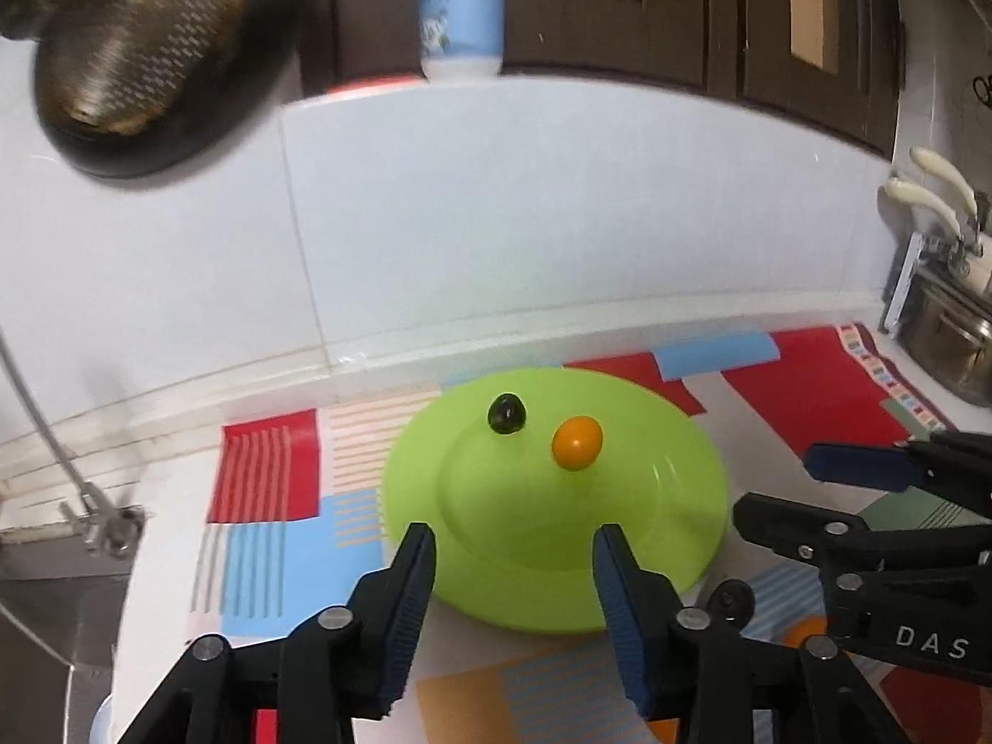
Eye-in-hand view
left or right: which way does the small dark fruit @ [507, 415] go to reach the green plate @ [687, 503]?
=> right
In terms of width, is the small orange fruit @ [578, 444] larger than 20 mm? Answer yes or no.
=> yes
